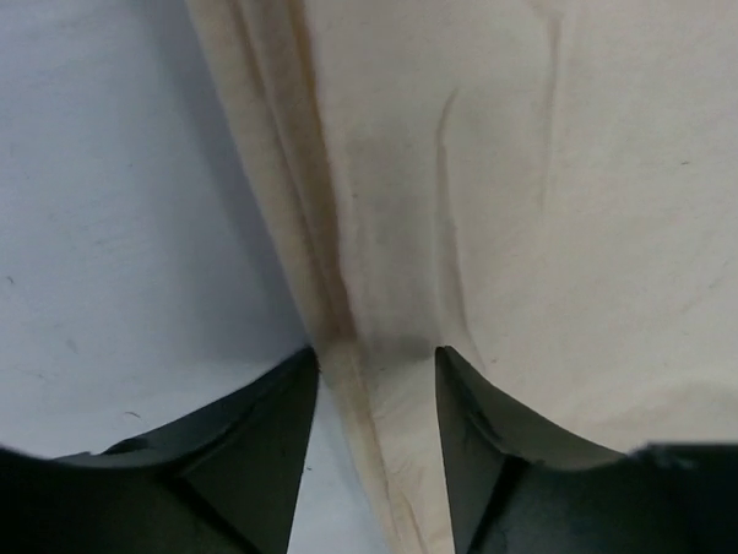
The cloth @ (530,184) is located 6.7 centimeters from the end effector's fingertips.
